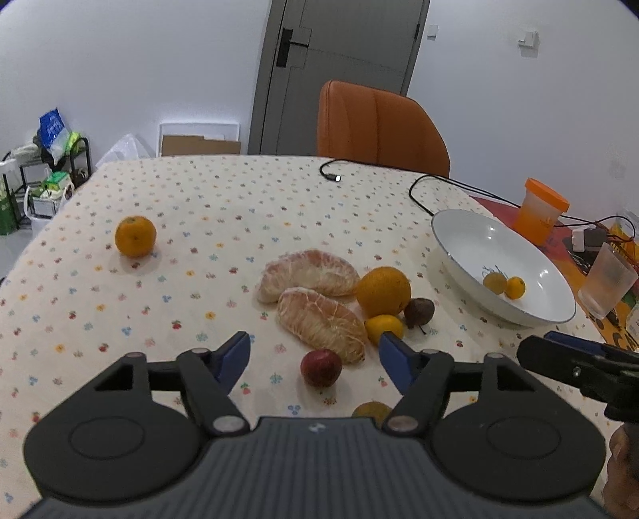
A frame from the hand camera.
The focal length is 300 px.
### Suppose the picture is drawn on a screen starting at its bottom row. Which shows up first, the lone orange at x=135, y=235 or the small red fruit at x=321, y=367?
the small red fruit

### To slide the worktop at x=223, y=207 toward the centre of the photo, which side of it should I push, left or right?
left

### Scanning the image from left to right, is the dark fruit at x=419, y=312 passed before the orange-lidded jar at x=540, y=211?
yes

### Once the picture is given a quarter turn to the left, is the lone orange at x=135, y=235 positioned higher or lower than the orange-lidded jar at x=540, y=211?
lower

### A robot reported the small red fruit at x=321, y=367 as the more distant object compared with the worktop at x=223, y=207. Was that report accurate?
no

